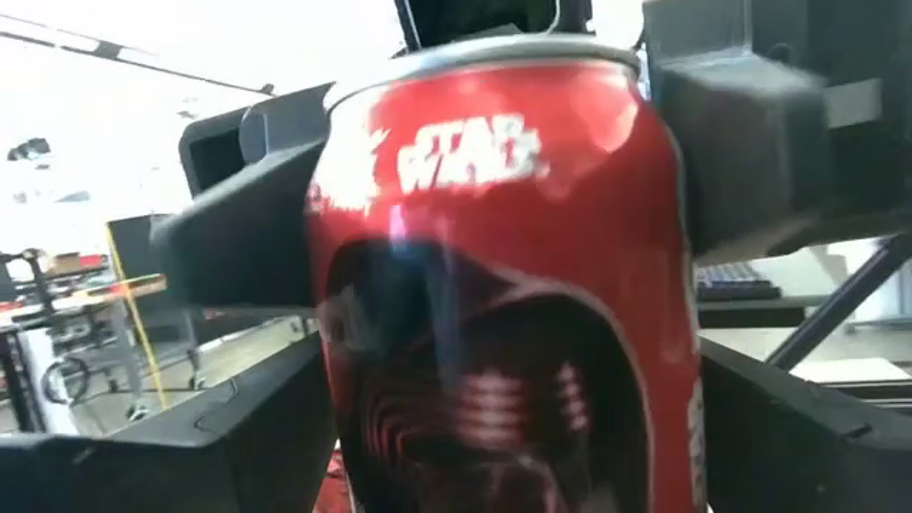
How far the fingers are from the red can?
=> roughly 5.6 cm
